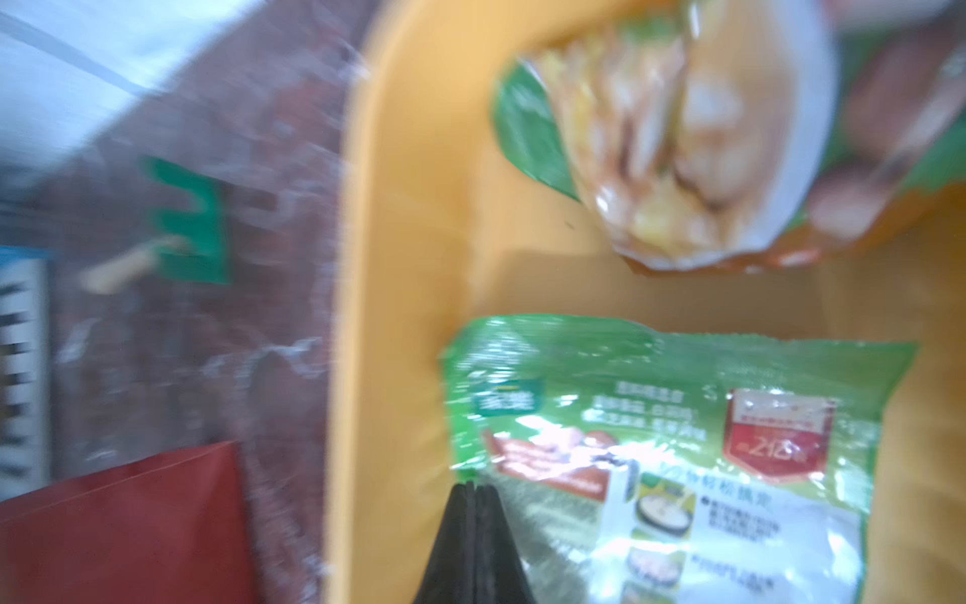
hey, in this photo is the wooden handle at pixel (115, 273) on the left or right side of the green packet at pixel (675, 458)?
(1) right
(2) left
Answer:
2
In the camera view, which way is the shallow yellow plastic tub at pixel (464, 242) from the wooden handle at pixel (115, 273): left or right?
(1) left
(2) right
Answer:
2
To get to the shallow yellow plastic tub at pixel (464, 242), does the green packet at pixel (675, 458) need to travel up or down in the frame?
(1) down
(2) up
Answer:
2
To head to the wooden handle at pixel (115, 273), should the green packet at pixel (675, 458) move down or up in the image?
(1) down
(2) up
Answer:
2
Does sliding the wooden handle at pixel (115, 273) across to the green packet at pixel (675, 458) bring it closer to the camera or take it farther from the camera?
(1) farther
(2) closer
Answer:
2
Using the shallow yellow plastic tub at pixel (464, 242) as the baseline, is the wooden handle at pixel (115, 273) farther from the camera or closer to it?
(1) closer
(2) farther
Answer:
2
